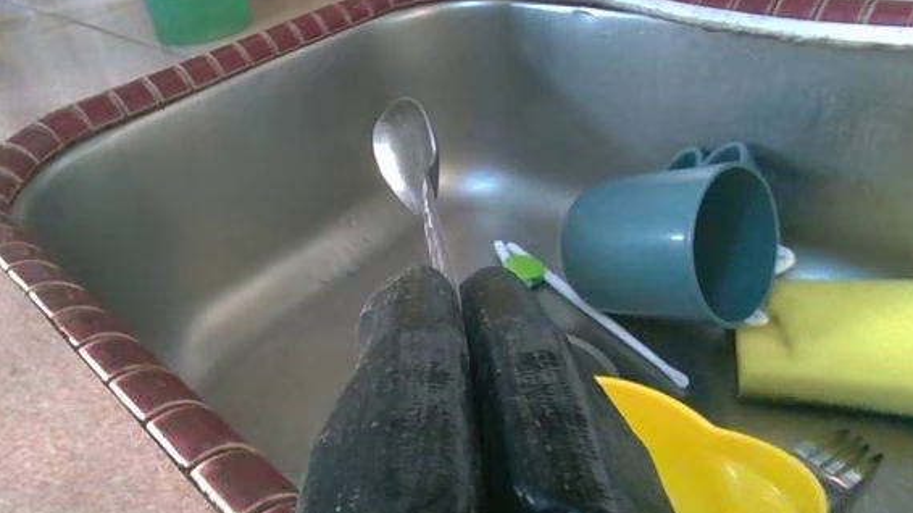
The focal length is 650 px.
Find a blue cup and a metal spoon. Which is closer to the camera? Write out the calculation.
Blue cup: at (675, 242), depth ≈ 30.0 cm
Metal spoon: at (416, 152), depth ≈ 18.7 cm
Compare the depths: 18.7 < 30.0
Closer: metal spoon
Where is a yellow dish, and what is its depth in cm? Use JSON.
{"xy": [750, 507], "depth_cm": 21.5}
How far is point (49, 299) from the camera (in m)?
0.193
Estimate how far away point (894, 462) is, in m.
0.279
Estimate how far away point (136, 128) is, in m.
0.337
